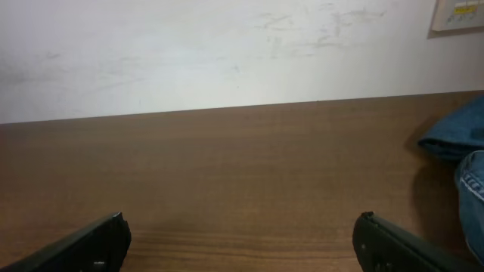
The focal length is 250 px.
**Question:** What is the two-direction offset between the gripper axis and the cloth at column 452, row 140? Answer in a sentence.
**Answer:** Aligning the claw with the cloth at column 452, row 140 in the gripper frame takes 29.0 cm to the right and 7.4 cm down.

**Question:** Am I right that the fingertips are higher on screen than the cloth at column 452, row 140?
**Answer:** No.

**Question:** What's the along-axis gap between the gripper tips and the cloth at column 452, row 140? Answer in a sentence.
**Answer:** Counting only the direction the gripper points, the cloth at column 452, row 140 is ahead of the jaw tips by 23.1 cm.

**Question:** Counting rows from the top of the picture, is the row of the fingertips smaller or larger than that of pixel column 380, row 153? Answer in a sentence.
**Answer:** The row number is larger for the fingertips.

